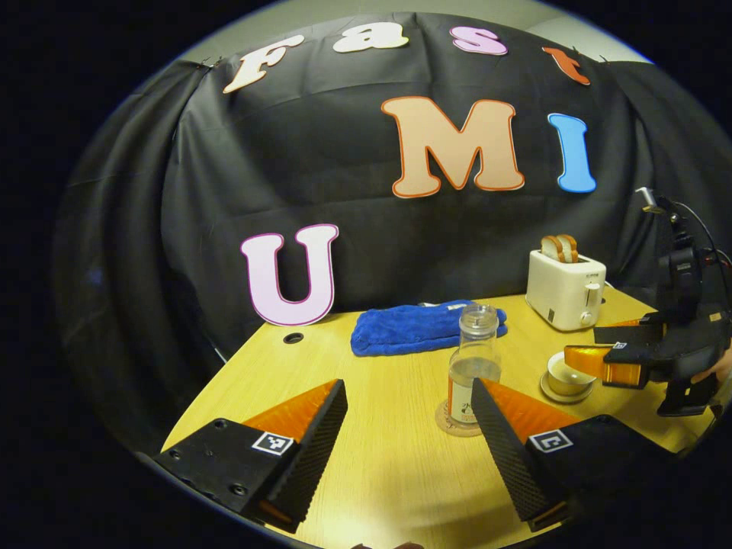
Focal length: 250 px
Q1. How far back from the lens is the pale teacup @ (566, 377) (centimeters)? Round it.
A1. approx. 21 cm

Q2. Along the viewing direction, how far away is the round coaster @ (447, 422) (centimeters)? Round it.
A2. approx. 24 cm

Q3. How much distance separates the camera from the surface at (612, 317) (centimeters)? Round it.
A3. approx. 35 cm

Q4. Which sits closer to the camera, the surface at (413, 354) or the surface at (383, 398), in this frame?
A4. the surface at (383, 398)

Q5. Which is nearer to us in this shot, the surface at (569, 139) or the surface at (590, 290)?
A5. the surface at (590, 290)

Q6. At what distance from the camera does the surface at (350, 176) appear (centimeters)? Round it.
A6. approx. 54 cm

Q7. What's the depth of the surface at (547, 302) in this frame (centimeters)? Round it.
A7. approx. 41 cm

